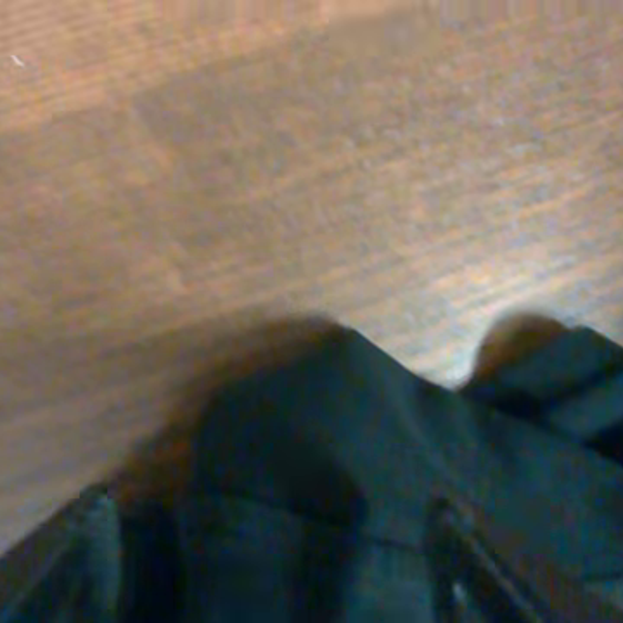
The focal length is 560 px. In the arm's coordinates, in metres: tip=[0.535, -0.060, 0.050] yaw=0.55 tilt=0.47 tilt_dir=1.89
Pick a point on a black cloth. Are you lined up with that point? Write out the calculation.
Black cloth: pixel (326, 449)
Where the gripper would land: (250, 449)
Offset right in the picture ≈ 0.018 m
Offset up in the picture ≈ 0.001 m
Picture right, in the arm's axes = (cos(yaw), sin(yaw)) = (cos(0.55), sin(0.55)) = (0.853, 0.523)
Picture up, in the arm's axes = (-sin(yaw), cos(yaw)) = (-0.523, 0.853)
Move = offset right * picture right + offset up * picture up = 0.018 * (0.853, 0.523) + 0.001 * (-0.523, 0.853) = (0.015, 0.010) m
Goal = tip + move = (0.535, -0.060) + (0.015, 0.010) = (0.550, -0.050) m
Distance to move = sqrt(0.015^2 + 0.010^2) = 0.018 m
Lined up (within 0.02 m)? 0.018 < 0.02, so yes
